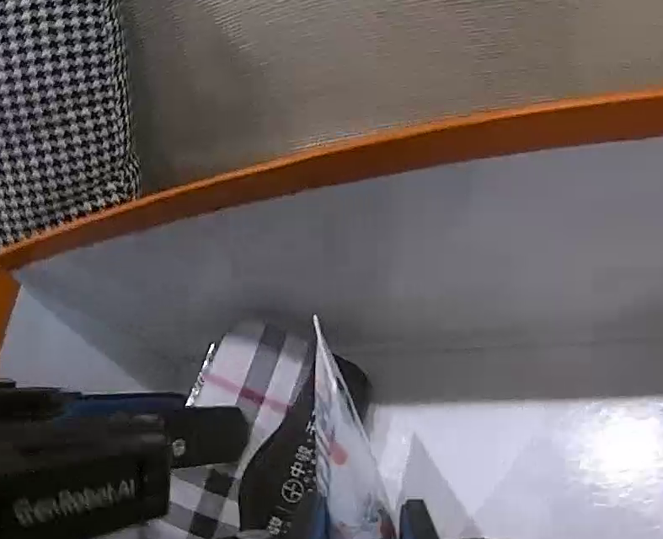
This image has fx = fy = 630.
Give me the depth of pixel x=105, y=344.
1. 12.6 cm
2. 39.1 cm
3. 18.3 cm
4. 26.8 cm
4.
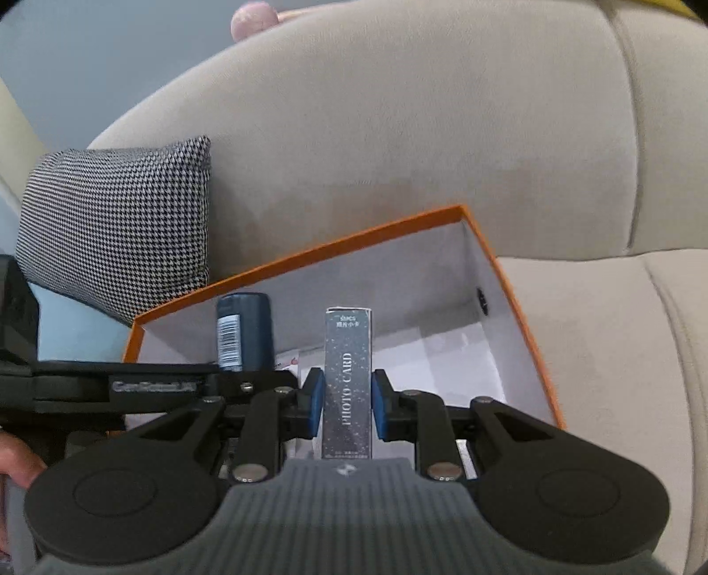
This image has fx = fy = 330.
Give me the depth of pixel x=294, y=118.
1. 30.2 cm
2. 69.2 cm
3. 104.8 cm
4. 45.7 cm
1.
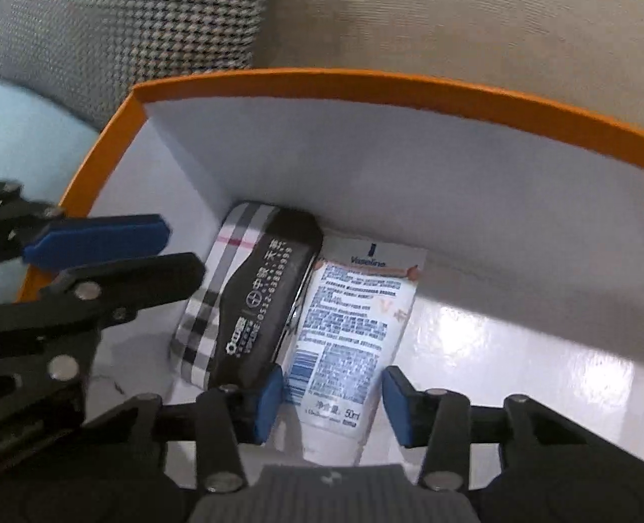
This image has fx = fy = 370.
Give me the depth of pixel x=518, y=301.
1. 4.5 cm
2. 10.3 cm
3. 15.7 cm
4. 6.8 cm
3.
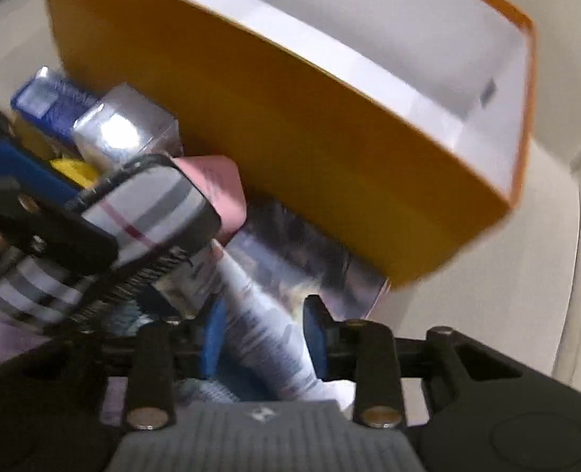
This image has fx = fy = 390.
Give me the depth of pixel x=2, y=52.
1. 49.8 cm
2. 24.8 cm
2.
